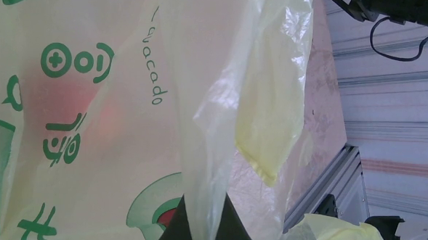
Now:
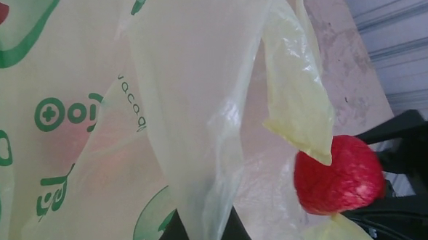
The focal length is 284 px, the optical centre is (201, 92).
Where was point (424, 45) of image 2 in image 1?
[384, 81]
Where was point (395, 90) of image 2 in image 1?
[352, 118]
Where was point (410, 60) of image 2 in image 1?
[370, 93]
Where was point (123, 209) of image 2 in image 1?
[98, 149]
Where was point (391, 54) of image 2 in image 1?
[355, 84]
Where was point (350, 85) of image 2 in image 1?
[318, 100]
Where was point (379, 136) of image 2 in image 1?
moved
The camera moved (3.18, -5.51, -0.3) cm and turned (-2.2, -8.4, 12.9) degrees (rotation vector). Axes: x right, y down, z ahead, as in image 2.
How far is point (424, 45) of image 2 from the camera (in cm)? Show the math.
Match in image 1: (384, 81)
Lens distortion: small
Without the rotation = (384, 81) rotated by (2.2, 8.4, -12.9) degrees = (441, 18)
Shift in y = 18 − 45 = -27 px
Pixels from centre = 18 − 92 = -74 px
Depth = (focal length × move down − pixels from centre × move ahead) / shift = (284 × (-5.51) − (-74) × (-0.3)) / (-27) = (-1564.84 − 22.2) / (-27) = -1587.04 / (-27) = 58.8 cm
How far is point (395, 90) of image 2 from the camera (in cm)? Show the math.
Match in image 1: (352, 118)
Lens distortion: small
Without the rotation = (352, 118) rotated by (2.2, 8.4, -12.9) degrees = (411, 66)
Shift in y = 66 − 90 = -24 px
Pixels from centre = 66 − 92 = -26 px
Depth = (focal length × move down − pixels from centre × move ahead) / shift = (284 × (-5.51) − (-26) × (-0.3)) / (-24) = (-1564.84 − 7.8) / (-24) = -1572.64 / (-24) = 65.5 cm
